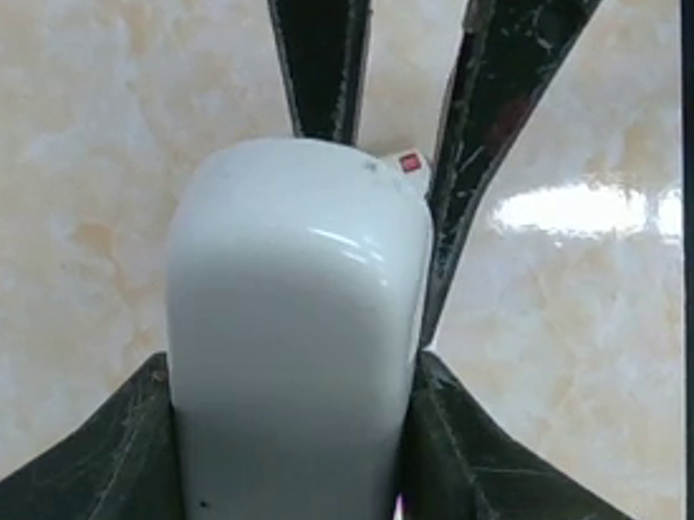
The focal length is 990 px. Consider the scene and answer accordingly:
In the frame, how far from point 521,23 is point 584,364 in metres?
0.318

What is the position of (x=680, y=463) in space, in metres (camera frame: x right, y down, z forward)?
(0.148, 0.091, 0.450)

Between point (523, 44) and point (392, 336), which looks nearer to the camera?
point (392, 336)

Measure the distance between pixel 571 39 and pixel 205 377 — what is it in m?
0.088

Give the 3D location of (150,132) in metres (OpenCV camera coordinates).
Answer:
(-0.095, -0.061, 0.469)

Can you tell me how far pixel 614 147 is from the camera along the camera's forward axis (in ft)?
1.573

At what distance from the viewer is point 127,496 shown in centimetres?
9.2

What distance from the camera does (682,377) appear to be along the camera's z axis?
458 millimetres

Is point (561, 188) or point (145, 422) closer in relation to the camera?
point (145, 422)

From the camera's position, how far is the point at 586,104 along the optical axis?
0.483 m

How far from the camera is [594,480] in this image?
0.447 m

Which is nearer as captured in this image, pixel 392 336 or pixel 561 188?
pixel 392 336

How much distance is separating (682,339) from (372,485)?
371 mm

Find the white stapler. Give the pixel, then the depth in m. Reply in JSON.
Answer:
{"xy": [288, 278], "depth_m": 0.101}

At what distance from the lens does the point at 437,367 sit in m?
0.136

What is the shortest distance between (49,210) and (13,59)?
8.0 cm

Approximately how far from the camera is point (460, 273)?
0.463 metres

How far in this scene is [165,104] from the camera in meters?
0.473
